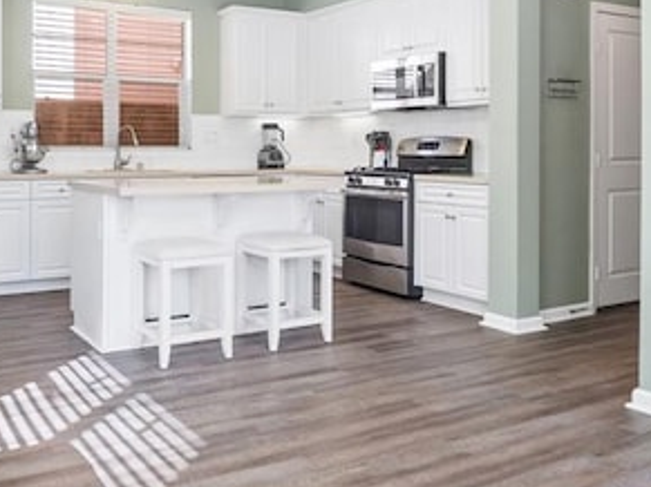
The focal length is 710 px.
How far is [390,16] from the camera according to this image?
5875 millimetres

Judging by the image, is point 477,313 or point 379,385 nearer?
point 379,385

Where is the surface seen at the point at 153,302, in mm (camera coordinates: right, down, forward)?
(-1051, 350, 4209)

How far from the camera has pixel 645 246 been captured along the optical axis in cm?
339

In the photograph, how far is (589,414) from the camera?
339 cm

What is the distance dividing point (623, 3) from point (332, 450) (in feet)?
13.8

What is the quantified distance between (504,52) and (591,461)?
2.67 metres

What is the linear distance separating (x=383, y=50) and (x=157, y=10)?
2.19 m

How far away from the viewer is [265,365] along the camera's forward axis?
3860 mm

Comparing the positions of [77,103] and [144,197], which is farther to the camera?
[77,103]

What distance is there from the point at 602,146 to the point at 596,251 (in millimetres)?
752

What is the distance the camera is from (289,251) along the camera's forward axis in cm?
405

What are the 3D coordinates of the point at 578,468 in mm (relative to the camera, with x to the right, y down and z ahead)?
(884, 793, 2833)

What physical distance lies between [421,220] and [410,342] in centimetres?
133

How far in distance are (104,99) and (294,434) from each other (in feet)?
14.3

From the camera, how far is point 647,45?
10.8 feet

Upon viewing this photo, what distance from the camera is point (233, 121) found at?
277 inches

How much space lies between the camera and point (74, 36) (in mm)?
5981

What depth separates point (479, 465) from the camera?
9.15 feet

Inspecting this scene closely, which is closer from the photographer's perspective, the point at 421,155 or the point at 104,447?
the point at 104,447

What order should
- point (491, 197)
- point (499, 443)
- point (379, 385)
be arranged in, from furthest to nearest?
point (491, 197), point (379, 385), point (499, 443)

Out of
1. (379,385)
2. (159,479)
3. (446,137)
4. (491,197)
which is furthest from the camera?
(446,137)

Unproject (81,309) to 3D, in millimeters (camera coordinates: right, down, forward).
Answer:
(-1535, 409, 4306)
